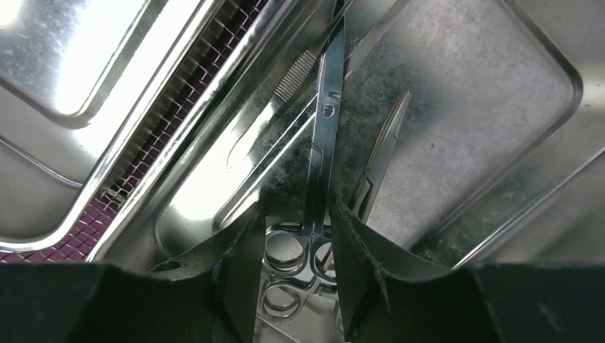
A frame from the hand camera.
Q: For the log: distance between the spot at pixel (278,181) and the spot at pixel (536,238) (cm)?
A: 13.5 cm
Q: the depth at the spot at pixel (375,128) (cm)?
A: 14.1 cm
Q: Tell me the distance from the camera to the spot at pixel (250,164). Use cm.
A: 14.8 cm
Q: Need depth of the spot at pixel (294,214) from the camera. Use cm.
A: 15.7 cm
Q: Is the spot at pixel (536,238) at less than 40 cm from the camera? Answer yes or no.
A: yes
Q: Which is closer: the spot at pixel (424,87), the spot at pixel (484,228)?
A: the spot at pixel (424,87)
